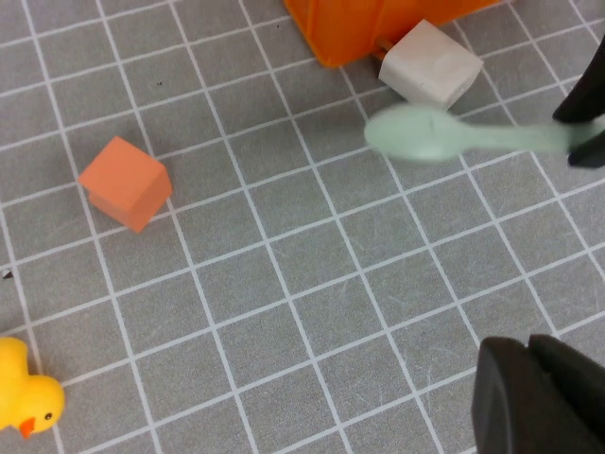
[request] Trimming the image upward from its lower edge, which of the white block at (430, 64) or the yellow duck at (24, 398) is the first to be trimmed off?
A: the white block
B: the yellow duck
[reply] B: the yellow duck
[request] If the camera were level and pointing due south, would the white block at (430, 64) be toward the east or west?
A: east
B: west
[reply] B: west
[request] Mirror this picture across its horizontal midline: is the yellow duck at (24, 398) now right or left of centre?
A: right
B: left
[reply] B: left
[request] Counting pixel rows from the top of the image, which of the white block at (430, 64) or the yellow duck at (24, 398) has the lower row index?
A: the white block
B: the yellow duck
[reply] A: the white block
